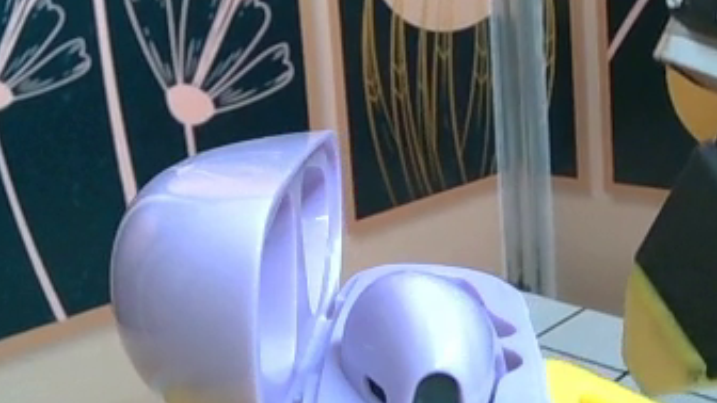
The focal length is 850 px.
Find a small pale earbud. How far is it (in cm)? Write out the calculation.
Pixel: (421, 355)
Edges: (344, 324), (496, 382)
Span in pixels = sqrt((496 - 344)**2 + (382 - 324)**2) = 163 px
Physical span ~ 1.3 cm
Distance from the camera = focal length * physical span / span in pixels = 850 * 1.3 / 163 = 6.8 cm
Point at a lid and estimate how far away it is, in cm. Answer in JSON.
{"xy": [227, 252], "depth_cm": 6.6}
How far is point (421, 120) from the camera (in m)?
0.84
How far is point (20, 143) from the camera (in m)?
0.56
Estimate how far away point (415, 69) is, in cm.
82.6
